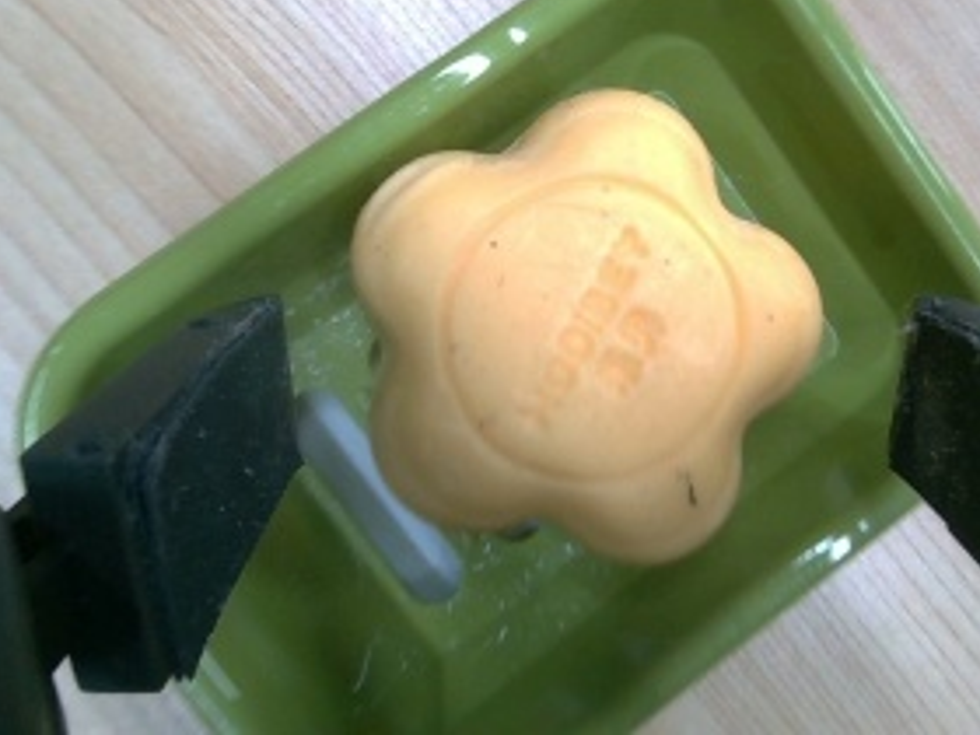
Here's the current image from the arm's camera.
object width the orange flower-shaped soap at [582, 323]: 6.2 centimeters
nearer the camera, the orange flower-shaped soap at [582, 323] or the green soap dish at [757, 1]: the orange flower-shaped soap
